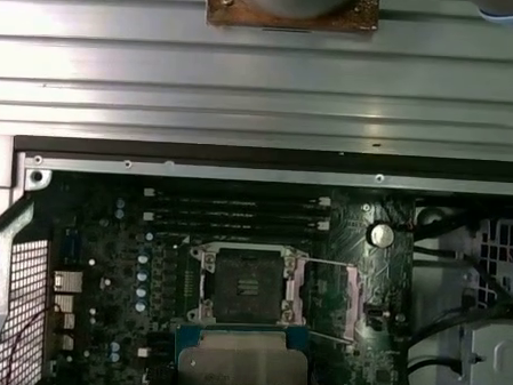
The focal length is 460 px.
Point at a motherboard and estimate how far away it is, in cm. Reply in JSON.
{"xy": [166, 255], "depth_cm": 39.2}
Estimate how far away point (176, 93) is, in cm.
42.2
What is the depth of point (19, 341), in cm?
30.2
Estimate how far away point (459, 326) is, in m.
0.41
